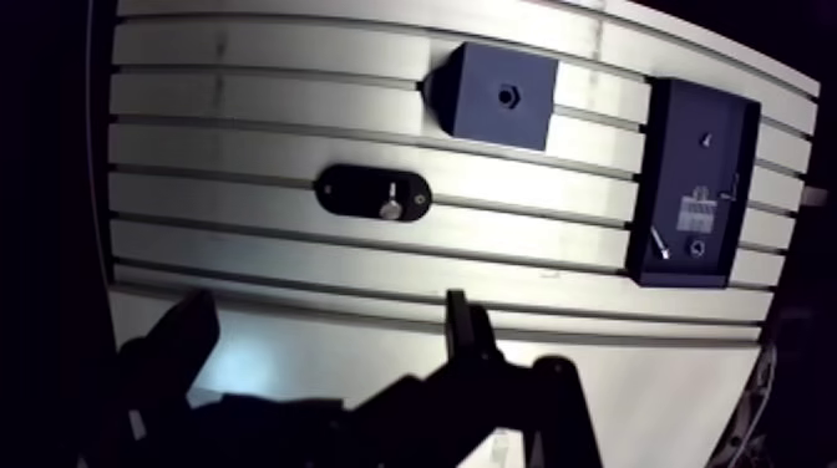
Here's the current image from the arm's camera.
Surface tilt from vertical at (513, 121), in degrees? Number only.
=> 89
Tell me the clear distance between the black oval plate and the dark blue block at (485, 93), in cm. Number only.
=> 5.1
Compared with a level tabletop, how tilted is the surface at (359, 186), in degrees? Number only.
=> 17
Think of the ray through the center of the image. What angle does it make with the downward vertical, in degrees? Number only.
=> 16
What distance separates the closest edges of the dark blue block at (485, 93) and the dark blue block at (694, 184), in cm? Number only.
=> 12.9
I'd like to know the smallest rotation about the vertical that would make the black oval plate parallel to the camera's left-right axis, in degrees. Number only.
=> 8
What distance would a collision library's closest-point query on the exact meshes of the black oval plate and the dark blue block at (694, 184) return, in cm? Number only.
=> 20.5
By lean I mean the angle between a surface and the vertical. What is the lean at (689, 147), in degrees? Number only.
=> 90
